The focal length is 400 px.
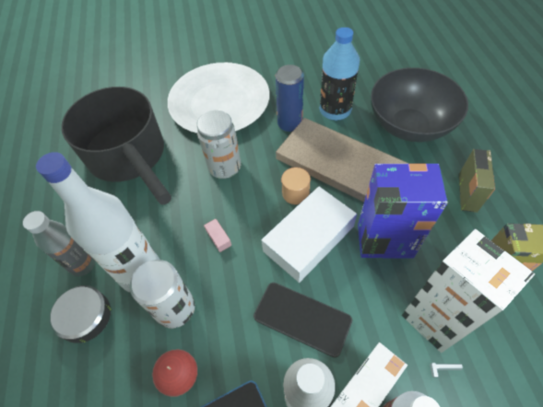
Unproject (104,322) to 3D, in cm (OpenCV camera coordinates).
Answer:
(-26.2, 18.8, 62.6)

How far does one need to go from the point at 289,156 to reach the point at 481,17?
67.7 centimetres

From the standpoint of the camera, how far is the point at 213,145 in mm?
697

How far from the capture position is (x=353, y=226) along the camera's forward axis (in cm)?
71.1

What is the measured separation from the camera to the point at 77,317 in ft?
2.008

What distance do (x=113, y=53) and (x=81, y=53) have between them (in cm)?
8.4

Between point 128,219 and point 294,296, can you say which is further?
point 294,296

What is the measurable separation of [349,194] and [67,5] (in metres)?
0.990

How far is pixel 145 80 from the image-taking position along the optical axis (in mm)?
953

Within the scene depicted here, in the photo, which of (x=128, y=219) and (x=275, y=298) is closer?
(x=128, y=219)

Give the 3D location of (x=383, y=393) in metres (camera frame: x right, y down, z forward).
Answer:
(0.138, 0.234, 0.487)

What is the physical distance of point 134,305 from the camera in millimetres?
655

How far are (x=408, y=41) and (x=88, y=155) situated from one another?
2.566ft

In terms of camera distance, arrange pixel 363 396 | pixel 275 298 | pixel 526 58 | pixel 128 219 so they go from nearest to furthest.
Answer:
pixel 363 396
pixel 128 219
pixel 275 298
pixel 526 58

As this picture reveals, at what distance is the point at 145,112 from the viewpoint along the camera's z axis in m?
0.841

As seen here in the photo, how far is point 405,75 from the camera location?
33.20 inches

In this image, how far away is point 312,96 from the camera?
35.37 inches

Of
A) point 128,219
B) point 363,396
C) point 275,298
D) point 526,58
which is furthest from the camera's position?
point 526,58

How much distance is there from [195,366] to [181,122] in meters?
0.501

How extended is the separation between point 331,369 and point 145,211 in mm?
433

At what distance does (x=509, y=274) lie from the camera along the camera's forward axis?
43.7cm

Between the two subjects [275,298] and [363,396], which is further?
[275,298]

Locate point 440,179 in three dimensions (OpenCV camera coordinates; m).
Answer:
(0.231, -0.034, 0.547)
